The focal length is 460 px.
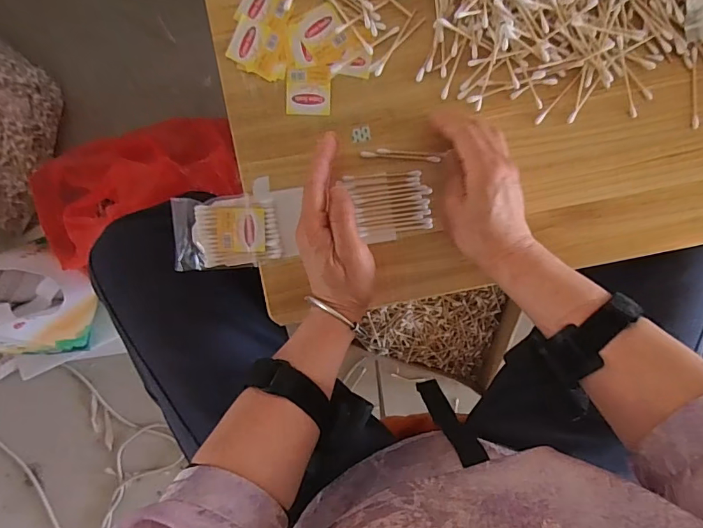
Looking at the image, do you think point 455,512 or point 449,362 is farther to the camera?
point 449,362

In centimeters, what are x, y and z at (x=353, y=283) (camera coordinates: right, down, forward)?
(0.3, 1.6, 36.4)

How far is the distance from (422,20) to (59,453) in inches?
41.26

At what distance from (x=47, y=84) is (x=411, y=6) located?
0.793m

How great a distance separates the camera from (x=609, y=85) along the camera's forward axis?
0.413 meters

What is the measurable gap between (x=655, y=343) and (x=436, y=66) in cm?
29.2

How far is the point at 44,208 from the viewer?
814mm

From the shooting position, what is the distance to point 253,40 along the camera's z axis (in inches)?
16.86

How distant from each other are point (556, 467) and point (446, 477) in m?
0.069

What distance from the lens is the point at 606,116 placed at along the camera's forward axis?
1.380ft

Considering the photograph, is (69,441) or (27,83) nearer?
(27,83)

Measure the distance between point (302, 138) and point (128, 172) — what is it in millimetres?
408

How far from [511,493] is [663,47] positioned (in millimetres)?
407

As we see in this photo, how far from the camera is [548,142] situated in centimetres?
42.3

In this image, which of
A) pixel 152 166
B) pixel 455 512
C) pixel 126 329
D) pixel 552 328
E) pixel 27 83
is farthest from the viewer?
pixel 27 83

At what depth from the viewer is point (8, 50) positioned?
0.876m

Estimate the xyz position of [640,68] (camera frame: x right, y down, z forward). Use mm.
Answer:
(264, -177, 414)

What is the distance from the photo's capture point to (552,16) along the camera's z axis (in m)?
0.409

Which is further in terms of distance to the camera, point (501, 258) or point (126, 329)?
point (126, 329)

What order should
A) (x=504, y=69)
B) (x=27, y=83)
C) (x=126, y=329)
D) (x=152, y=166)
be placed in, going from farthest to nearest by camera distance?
(x=27, y=83) → (x=152, y=166) → (x=126, y=329) → (x=504, y=69)

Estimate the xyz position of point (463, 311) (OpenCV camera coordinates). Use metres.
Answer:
(0.222, 0.095, 0.894)

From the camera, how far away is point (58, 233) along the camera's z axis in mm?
806

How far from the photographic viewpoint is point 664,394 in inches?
10.95
